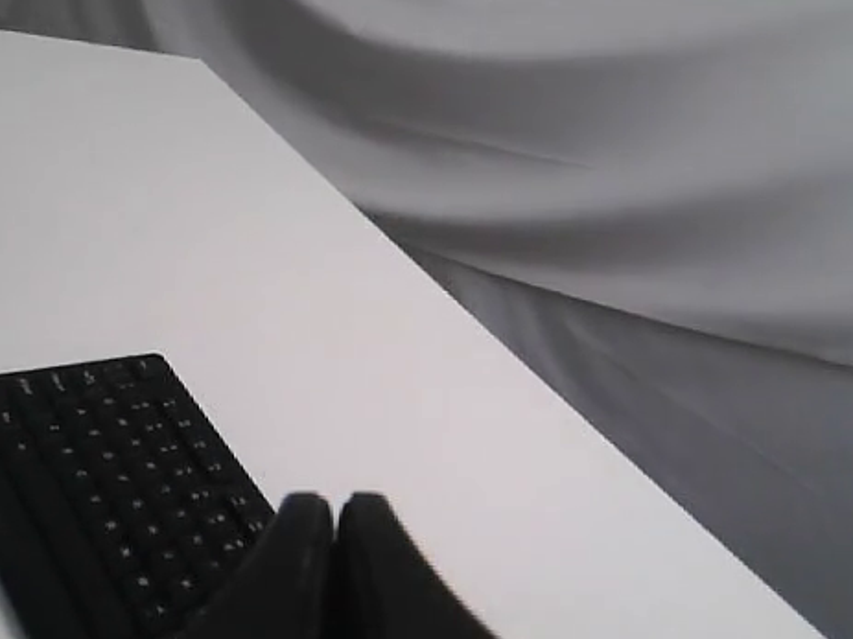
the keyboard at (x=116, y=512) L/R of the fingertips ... Left
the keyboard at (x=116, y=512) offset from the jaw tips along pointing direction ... 31.4 centimetres
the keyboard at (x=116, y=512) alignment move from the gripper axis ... Left 10.5 centimetres, down 17.0 centimetres
